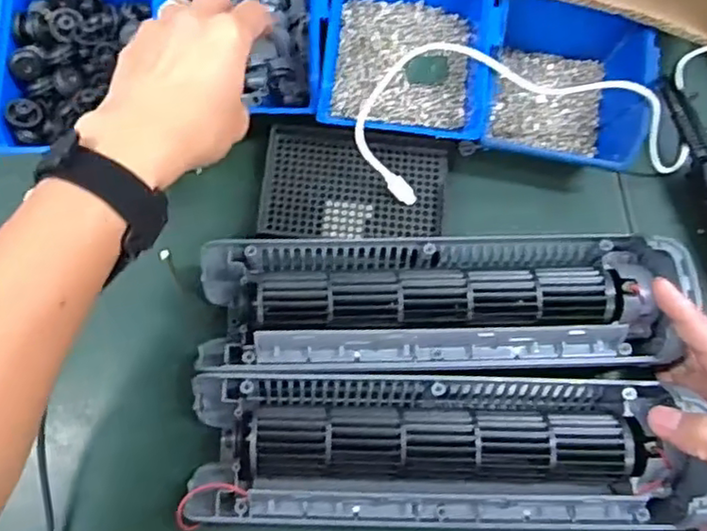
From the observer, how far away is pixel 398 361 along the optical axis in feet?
1.303

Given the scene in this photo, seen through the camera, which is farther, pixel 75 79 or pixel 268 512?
pixel 75 79

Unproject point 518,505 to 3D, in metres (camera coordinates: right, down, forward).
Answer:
(0.096, 0.142, 0.378)

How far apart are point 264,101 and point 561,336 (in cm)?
27.3

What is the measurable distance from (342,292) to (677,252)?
0.685 ft

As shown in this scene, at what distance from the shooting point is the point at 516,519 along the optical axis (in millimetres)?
376

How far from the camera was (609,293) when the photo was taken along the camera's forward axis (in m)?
0.414

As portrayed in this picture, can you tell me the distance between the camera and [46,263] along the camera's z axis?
27.7 cm

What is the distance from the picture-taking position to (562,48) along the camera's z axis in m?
0.517

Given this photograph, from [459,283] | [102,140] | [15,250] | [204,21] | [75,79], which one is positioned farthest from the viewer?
[75,79]

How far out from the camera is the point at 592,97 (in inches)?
20.37

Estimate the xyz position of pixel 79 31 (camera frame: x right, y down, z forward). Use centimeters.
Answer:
(-19.8, -16.8, 44.5)

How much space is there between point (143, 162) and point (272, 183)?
164 mm

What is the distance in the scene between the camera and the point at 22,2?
45.7cm

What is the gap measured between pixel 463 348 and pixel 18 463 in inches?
10.03

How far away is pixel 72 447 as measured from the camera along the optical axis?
1.380 feet

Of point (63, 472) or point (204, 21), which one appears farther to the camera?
point (63, 472)

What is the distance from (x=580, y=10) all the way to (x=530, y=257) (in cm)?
18.9

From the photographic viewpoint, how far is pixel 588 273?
421mm

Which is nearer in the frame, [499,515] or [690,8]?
[499,515]

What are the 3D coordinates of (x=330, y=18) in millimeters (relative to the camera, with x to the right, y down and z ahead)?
(-17, -176, 454)

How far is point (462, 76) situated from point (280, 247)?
0.200 m

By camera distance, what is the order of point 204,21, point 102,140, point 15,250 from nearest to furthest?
point 15,250 < point 102,140 < point 204,21
